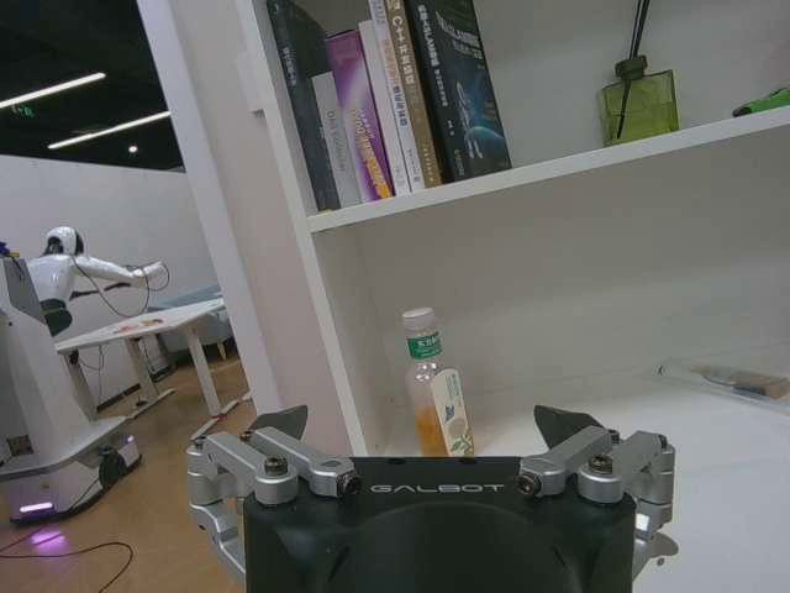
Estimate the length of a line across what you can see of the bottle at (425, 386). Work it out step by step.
Actual span ≈ 6.5 cm
Opposite edges: (407, 390), (459, 379)
Span in the image = sqrt((459 - 407)^2 + (390 - 379)^2) = 53 px
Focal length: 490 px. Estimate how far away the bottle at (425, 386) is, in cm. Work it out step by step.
Distance = focal length * actual span / span in the image = 490 * 6.5 / 53 = 60.1 cm
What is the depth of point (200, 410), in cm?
345.7
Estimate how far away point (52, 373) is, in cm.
236.0
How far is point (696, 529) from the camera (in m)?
0.404
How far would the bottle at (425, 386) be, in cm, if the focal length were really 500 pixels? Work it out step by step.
Distance = focal length * actual span / span in the image = 500 * 6.5 / 53 = 61.3 cm
